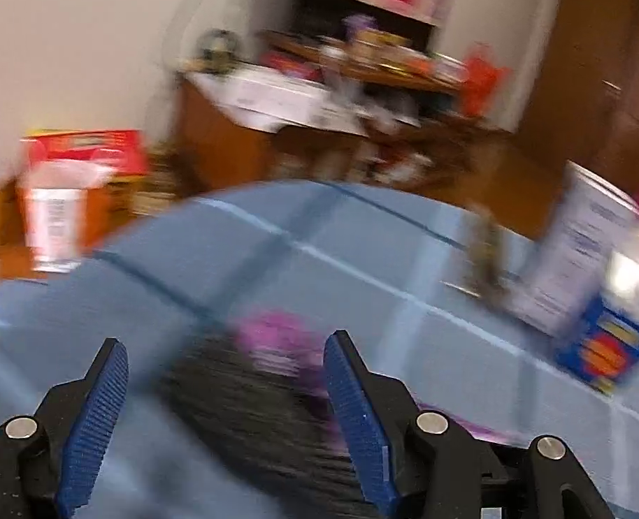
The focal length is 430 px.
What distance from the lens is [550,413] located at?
263 millimetres

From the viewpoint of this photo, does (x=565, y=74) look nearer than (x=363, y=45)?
No

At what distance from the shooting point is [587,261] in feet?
0.967

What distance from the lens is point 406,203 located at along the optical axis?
1.385 feet

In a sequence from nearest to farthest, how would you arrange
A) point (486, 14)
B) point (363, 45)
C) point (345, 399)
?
point (345, 399) → point (363, 45) → point (486, 14)

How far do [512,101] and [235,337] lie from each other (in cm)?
405.8

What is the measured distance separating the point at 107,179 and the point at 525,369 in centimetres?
99.3

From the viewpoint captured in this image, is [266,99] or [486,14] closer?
[266,99]

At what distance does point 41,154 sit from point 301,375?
3.611 ft

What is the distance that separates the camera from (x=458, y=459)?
0.071 meters

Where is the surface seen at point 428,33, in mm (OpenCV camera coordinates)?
(562, -1024, 1784)

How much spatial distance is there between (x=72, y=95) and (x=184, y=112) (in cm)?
38.8

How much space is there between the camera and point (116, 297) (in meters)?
0.221

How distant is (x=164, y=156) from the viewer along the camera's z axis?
4.842 feet

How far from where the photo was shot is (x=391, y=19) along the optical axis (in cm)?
157.1

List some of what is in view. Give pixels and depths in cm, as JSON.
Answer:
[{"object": "purple wrapper", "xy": [276, 337], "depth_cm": 21.1}]

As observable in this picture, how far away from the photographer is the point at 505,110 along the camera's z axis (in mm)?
3503

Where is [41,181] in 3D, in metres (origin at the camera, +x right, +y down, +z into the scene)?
(-0.657, -0.186, 0.866)
